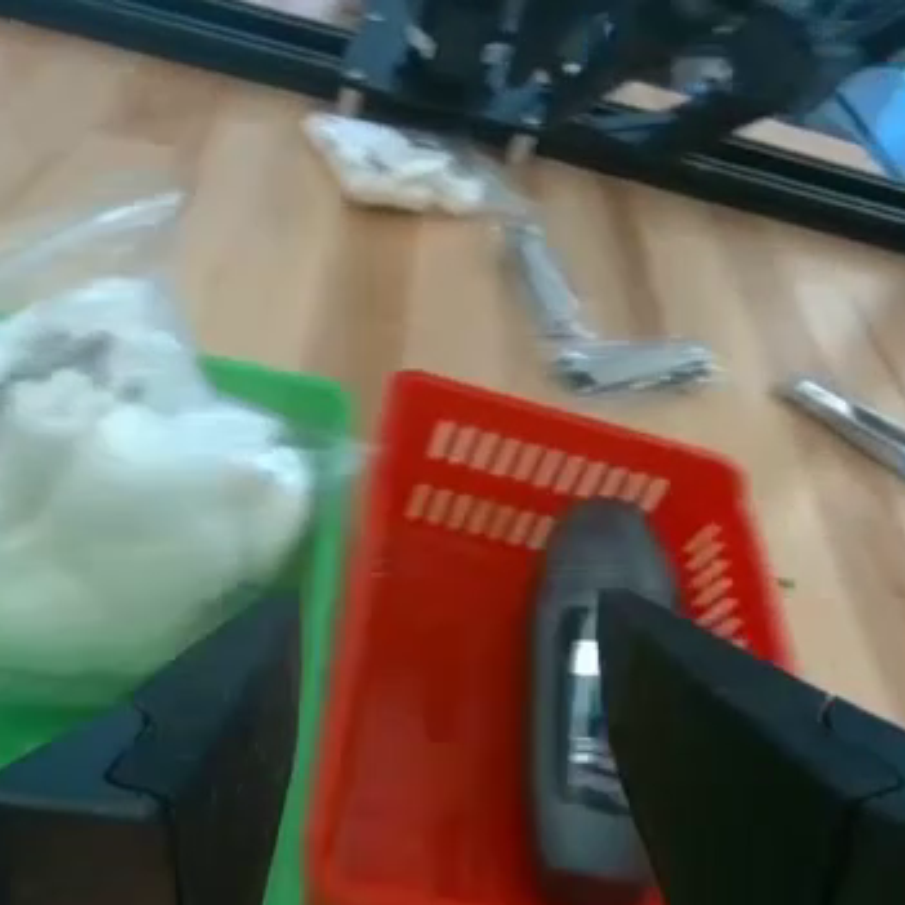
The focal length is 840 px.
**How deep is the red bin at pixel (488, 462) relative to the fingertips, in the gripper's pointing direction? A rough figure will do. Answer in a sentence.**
The forward distance from the fingertips along the tool axis to the red bin at pixel (488, 462) is 6 inches.

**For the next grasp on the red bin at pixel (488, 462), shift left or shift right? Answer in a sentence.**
For alignment with the red bin at pixel (488, 462), the direction of travel is right.

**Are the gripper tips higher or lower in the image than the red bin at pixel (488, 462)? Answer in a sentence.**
In the image, the gripper tips appear lower than the red bin at pixel (488, 462).

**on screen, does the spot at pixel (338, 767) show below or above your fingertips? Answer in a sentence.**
In the image, the spot at pixel (338, 767) is below the fingertips.

